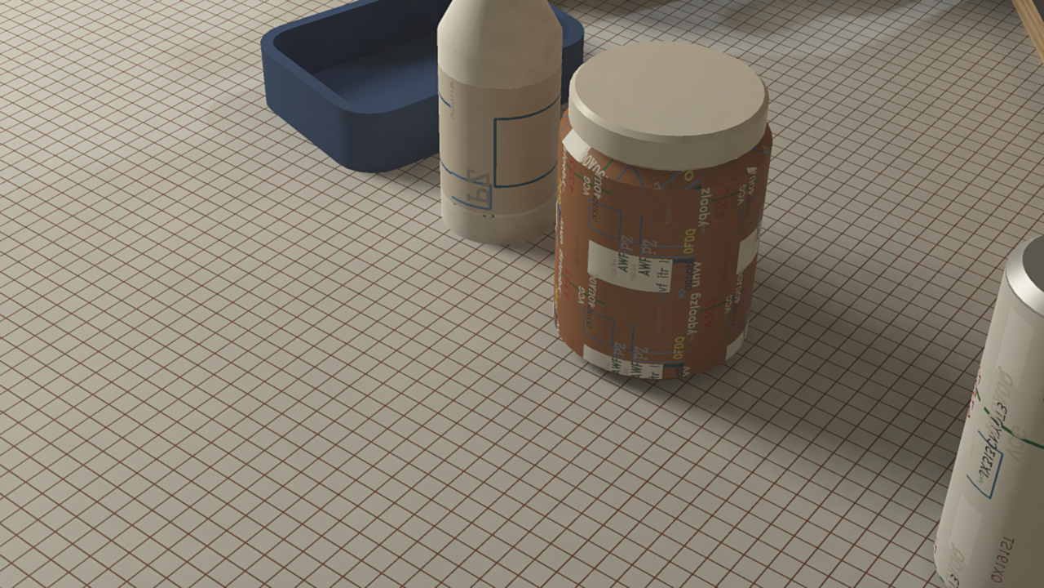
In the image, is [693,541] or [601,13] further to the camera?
[601,13]

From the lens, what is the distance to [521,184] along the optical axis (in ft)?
2.229

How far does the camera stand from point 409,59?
829mm

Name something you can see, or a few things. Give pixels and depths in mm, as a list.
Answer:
- jar (660, 208): 564 mm

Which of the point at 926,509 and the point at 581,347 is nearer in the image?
the point at 926,509

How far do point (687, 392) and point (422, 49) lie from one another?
307 mm

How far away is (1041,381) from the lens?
1.507 feet

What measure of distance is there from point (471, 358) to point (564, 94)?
8.42 inches

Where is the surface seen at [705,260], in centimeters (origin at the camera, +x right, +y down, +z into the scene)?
(7.0, -1.3, 58.2)

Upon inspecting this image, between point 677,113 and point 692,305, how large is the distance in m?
0.078

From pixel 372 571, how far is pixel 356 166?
0.856 feet

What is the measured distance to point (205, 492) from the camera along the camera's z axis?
568mm

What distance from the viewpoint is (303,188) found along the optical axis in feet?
2.401

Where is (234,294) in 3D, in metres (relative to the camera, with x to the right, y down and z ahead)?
(-0.126, 0.000, 0.664)

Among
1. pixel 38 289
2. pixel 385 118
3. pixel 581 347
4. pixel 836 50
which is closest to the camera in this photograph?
pixel 581 347

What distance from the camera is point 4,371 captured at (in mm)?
621

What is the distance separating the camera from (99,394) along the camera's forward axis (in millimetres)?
611

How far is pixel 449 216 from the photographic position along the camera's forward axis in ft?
2.304
